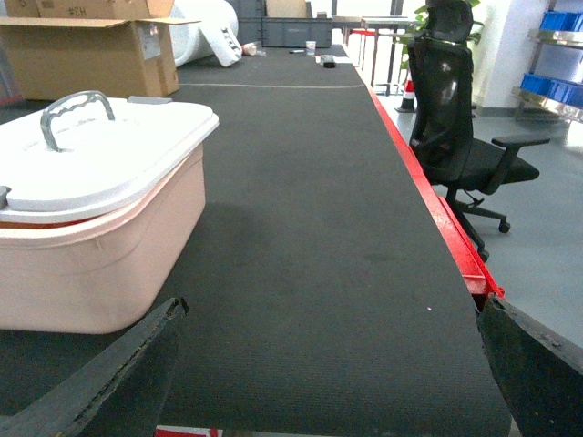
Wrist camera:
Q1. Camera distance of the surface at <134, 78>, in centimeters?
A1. 115.9

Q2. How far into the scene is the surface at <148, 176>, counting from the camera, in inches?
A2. 13.0

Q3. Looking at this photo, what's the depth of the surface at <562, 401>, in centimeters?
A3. 7.1

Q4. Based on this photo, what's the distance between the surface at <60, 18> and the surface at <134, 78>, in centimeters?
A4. 26.9

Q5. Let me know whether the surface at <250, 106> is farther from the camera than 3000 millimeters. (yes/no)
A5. No.

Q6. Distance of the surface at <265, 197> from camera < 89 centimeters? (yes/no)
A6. Yes.

